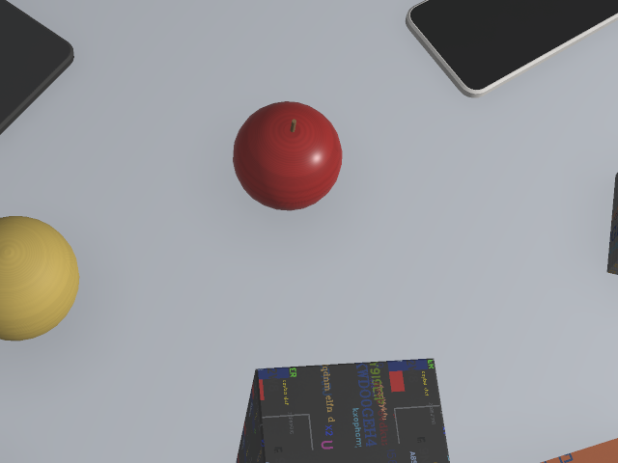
Question: Need to know the nearer one: pixel x=255, y=403 or pixel x=423, y=91. Format: JSON
Answer: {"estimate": "pixel x=255, y=403"}

Question: how far is pixel x=312, y=409 from pixel x=236, y=422 in real life
I need it in m. Format: JSON
Answer: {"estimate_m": 0.209}

Question: Please tell me the depth of pixel x=312, y=409 as seen from the camera. I need it in m. Format: JSON
Answer: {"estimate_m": 0.422}

Question: Along the optical axis, what's the offset from pixel x=236, y=422 to pixel x=450, y=38? I need it in m. Format: JSON
Answer: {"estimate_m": 0.117}

Question: At what distance from the camera does pixel x=250, y=51 appear? I need it in m. Format: JSON
Answer: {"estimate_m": 0.729}

